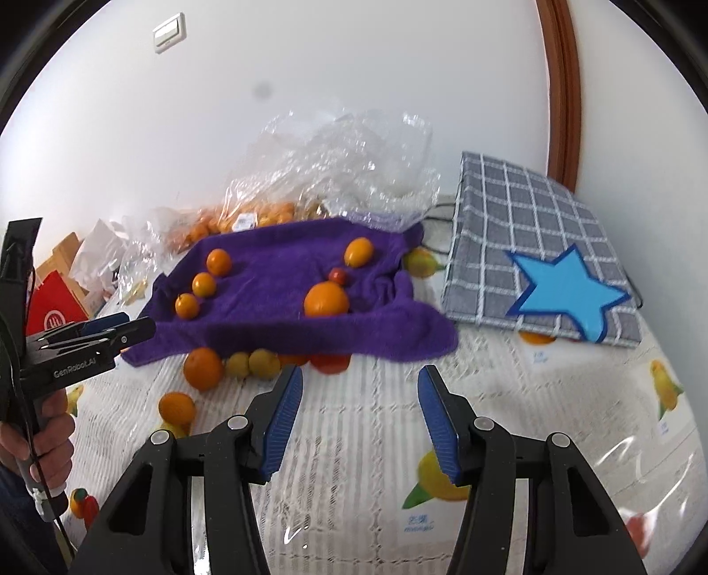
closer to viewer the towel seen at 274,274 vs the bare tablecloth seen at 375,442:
The bare tablecloth
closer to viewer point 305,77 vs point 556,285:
Point 556,285
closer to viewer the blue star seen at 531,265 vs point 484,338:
Point 484,338
